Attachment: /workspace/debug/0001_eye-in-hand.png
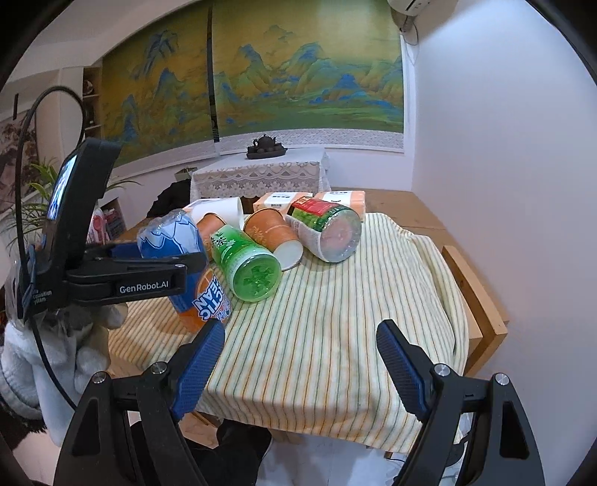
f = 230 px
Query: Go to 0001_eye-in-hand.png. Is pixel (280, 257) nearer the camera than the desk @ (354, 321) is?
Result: No.
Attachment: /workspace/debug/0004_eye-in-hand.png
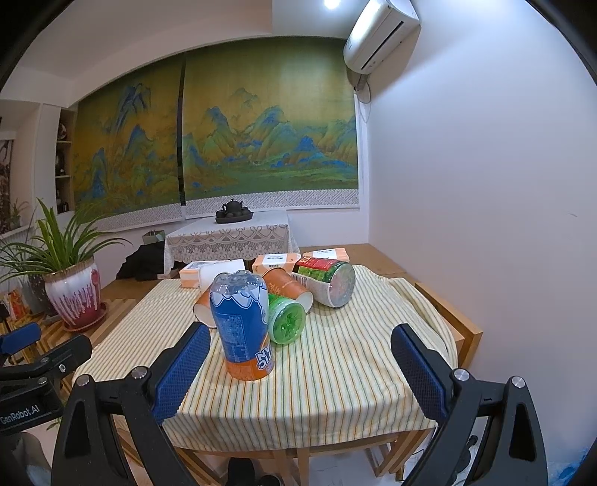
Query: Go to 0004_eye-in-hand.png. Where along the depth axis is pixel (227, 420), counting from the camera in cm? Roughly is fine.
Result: 20 cm.
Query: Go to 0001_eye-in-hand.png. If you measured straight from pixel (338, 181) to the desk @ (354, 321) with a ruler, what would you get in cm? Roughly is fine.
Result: 168 cm.
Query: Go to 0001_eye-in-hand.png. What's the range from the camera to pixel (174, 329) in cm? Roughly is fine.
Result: 24 cm.
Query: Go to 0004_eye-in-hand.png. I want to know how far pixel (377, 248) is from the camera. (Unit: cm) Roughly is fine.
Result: 181 cm.
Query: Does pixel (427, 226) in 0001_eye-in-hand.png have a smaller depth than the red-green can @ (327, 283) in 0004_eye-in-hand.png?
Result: No.
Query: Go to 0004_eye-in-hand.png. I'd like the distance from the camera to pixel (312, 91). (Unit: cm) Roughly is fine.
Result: 155 cm.
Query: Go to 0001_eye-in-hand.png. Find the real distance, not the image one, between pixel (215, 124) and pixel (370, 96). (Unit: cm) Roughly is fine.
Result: 123 cm.
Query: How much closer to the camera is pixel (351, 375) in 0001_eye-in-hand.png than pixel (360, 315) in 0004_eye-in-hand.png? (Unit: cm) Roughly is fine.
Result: 19 cm.
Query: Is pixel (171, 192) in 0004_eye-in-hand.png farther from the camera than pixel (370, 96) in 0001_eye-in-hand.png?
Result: Yes.
